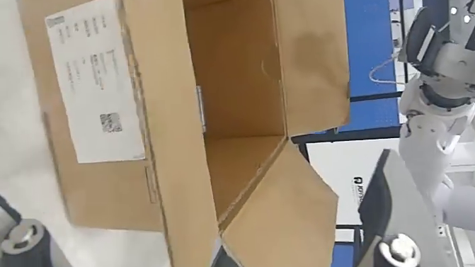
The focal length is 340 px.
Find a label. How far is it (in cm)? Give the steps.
Pixel: (86, 33)
Edges: (79, 6), (109, 161)
Size in pixels = √((109 − 79)² + (161 − 6)²) = 158 px
Real size ≈ 12.5 cm
Depth = focal length × real size / size in pixels = 340 × 12.5 / 158 = 26.9 cm
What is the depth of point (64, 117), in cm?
29.2
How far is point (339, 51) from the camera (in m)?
0.483
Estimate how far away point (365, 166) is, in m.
3.475
